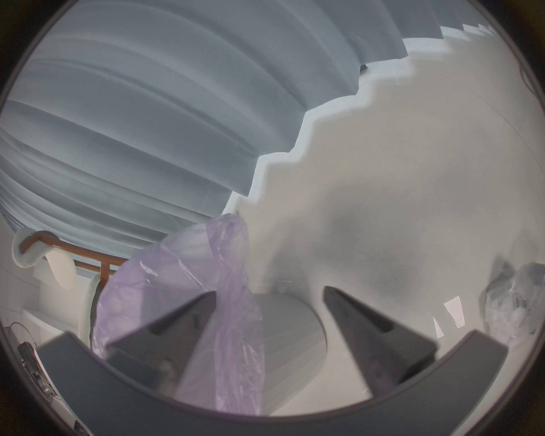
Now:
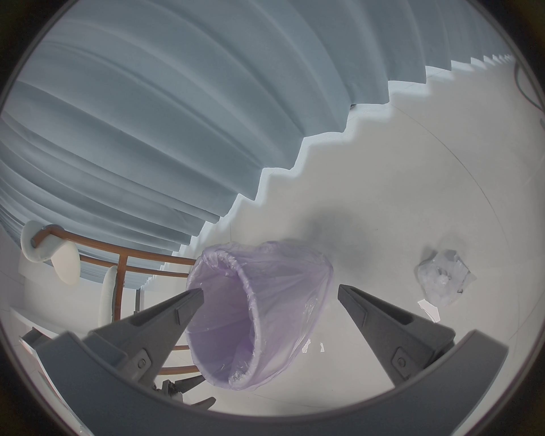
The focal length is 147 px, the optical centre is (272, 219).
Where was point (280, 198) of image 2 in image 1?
[279, 191]
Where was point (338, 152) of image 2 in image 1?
[352, 121]
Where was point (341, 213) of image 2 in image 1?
[366, 206]
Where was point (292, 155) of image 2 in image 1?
[292, 135]
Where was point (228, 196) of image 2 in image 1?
[219, 194]
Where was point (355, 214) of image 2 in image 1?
[388, 206]
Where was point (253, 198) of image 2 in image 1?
[246, 194]
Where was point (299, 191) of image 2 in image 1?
[302, 179]
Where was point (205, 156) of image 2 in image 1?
[180, 144]
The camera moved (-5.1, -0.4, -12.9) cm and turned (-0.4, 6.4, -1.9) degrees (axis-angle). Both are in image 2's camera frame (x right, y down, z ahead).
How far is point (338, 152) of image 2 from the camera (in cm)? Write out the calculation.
Same point in image 1: (352, 121)
Lens distortion: too large to triangulate
Estimated depth ≈ 41.1 cm
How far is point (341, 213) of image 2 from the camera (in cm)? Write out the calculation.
Same point in image 1: (366, 206)
Lens distortion: too large to triangulate
Estimated depth ≈ 36.1 cm
